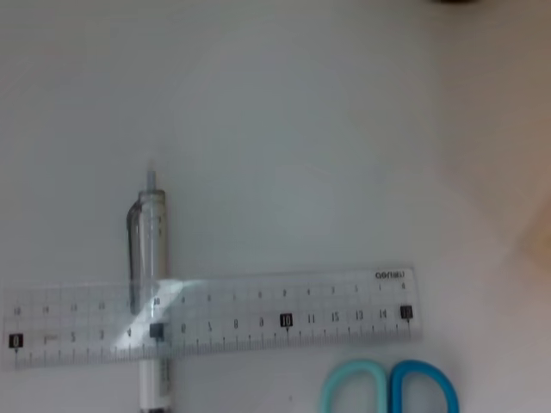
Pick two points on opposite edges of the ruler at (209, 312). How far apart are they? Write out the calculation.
True size ~ 2.9 cm
Edges: (208, 279), (212, 353)
Size in the image = sqrt((212 - 208)**2 + (353 - 279)**2) = 74 px
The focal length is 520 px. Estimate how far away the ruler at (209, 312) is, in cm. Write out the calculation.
Distance from the camera = focal length * true size / size in the image = 520 * 2.9 / 74 = 20.4 cm
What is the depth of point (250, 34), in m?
0.238
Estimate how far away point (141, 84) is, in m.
0.230
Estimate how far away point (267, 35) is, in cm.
23.8
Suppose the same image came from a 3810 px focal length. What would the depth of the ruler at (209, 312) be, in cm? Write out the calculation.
Distance from the camera = focal length * true size / size in the image = 3810 * 2.9 / 74 = 149.3 cm
